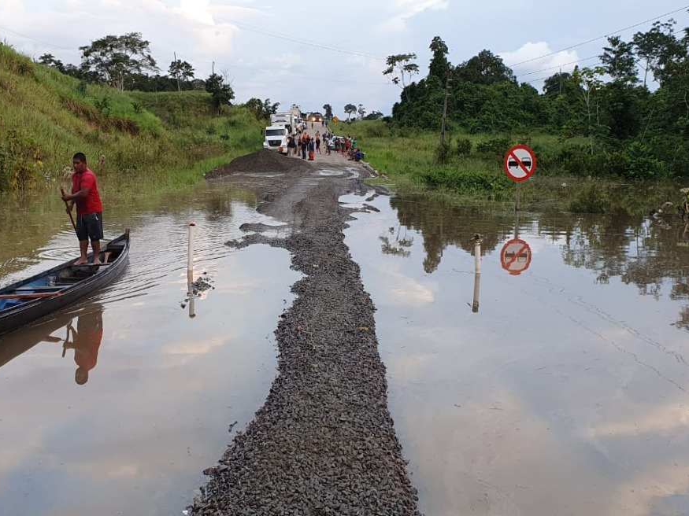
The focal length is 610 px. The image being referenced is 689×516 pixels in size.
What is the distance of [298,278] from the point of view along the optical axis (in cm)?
1052

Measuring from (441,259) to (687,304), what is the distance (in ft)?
14.9

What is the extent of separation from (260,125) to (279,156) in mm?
26667

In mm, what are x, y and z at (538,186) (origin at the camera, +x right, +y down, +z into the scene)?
(9334, -3441, 29775)

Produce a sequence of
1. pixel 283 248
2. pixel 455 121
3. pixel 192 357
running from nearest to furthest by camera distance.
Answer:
pixel 192 357 → pixel 283 248 → pixel 455 121

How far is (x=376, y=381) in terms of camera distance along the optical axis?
6096mm

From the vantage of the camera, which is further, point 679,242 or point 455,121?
point 455,121

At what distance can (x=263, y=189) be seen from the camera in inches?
1023

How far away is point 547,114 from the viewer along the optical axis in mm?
59944

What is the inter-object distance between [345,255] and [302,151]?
32.1 m

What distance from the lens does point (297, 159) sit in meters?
38.6

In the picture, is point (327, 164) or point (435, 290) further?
point (327, 164)

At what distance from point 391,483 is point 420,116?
60649 mm

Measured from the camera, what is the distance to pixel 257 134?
51.7m

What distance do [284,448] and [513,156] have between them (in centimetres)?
1125

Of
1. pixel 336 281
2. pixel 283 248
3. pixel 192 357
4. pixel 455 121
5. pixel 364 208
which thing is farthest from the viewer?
pixel 455 121

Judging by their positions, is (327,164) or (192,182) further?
(327,164)

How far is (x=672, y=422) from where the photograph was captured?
5824 millimetres

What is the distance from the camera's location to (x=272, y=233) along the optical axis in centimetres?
1501

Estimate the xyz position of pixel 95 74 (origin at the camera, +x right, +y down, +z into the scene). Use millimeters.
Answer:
(-26778, -19793, 64109)

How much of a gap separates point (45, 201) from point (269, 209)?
22.6 feet

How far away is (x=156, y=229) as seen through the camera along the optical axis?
49.6 ft

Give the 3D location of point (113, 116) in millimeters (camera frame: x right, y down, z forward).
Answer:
(-14958, -9217, 38675)
